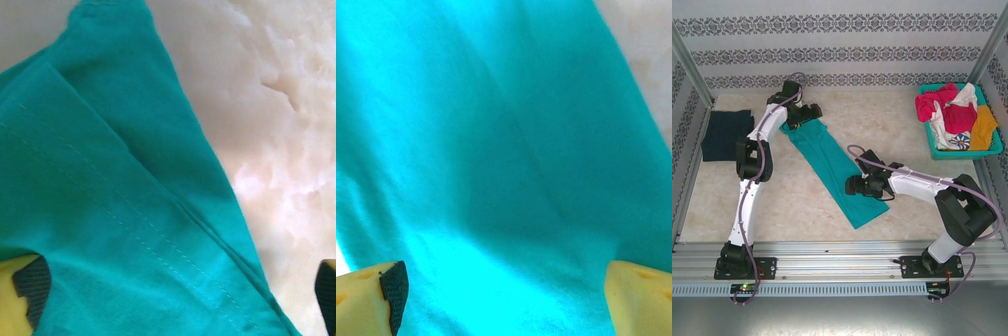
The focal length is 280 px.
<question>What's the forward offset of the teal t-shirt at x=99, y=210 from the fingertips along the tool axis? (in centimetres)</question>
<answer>1.6 cm</answer>
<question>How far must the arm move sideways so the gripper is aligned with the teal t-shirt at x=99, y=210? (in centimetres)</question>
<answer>left 3.0 cm</answer>
